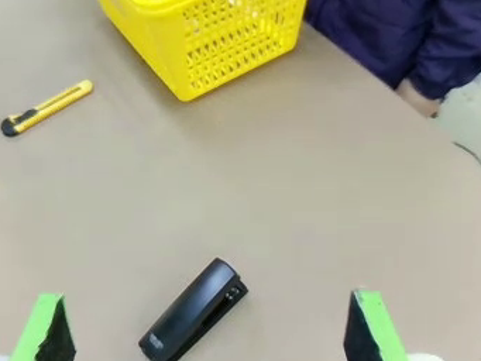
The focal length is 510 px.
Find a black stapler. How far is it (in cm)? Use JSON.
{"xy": [216, 291], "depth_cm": 45.5}
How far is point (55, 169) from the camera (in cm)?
63.6
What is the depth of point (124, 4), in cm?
59.8
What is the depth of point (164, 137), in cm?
64.7
